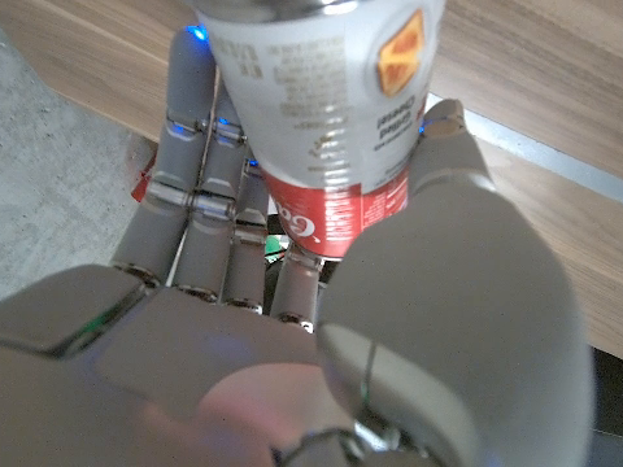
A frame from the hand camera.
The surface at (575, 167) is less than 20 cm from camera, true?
No.
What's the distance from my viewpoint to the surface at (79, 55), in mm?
333 mm.
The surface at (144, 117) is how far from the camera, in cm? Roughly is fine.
40 cm.
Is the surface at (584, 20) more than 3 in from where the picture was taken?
Yes.
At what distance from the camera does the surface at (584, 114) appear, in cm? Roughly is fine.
21 cm.
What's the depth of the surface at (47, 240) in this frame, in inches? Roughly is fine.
22 in.
